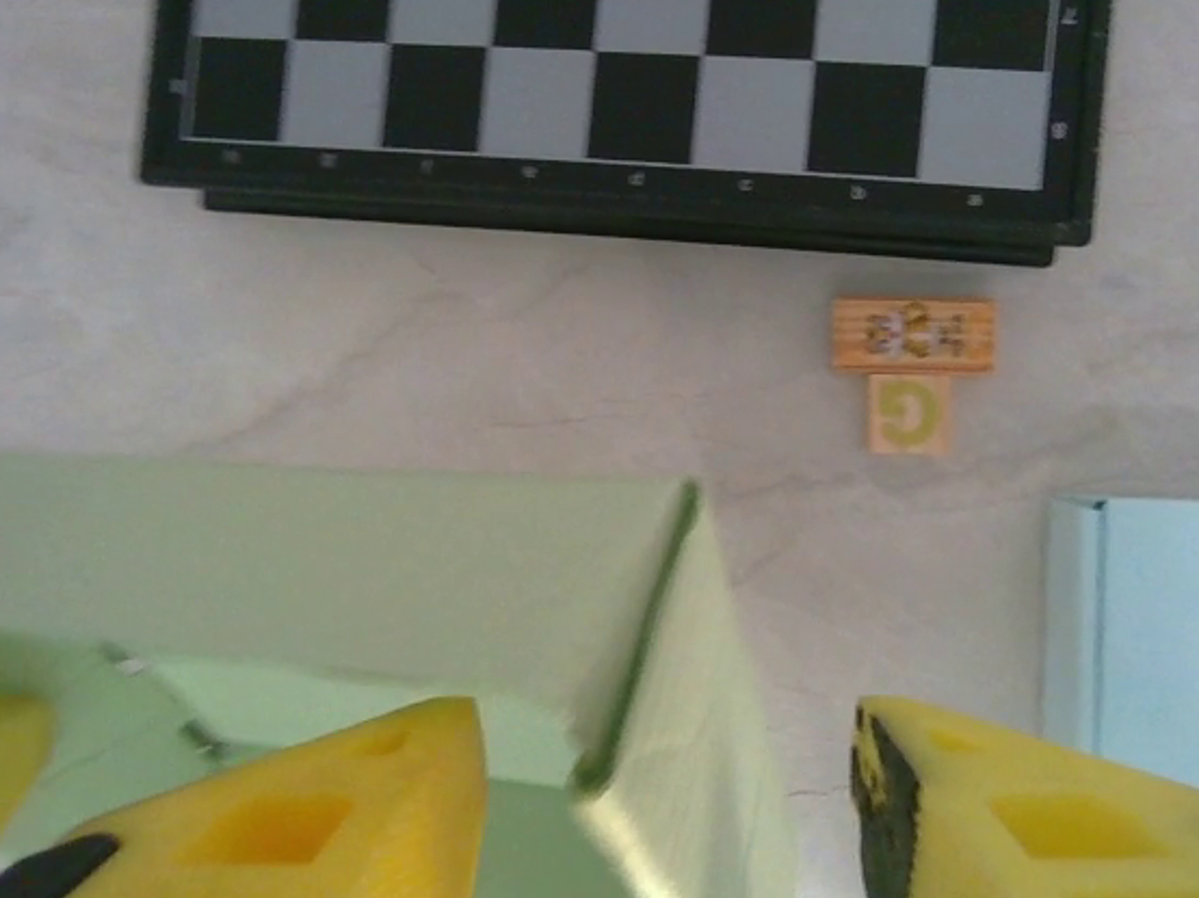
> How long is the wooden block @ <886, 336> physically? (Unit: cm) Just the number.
5.9
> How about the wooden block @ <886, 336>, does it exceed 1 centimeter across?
yes
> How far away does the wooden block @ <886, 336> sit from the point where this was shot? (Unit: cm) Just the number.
32.2
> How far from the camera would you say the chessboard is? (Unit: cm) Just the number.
30.2
